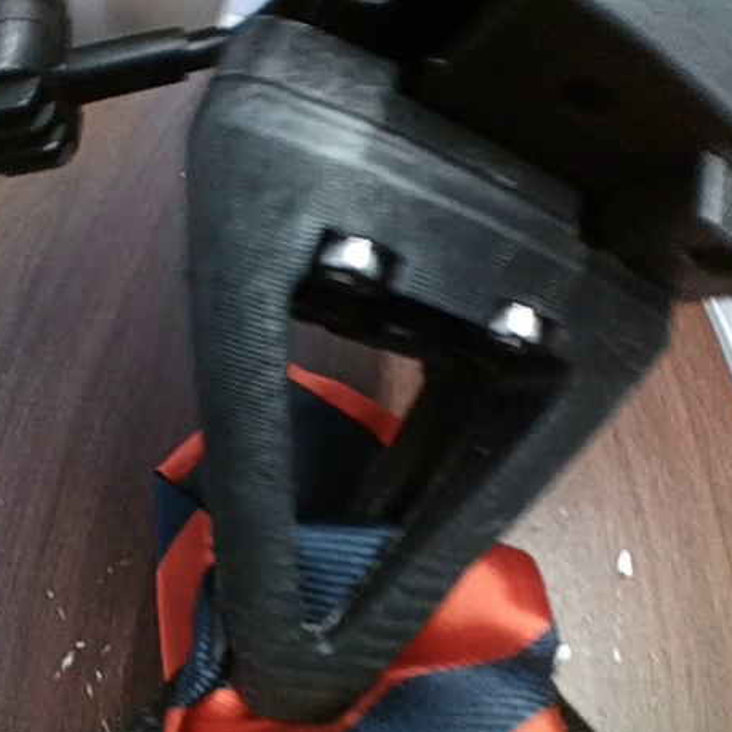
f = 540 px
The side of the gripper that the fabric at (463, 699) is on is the right.
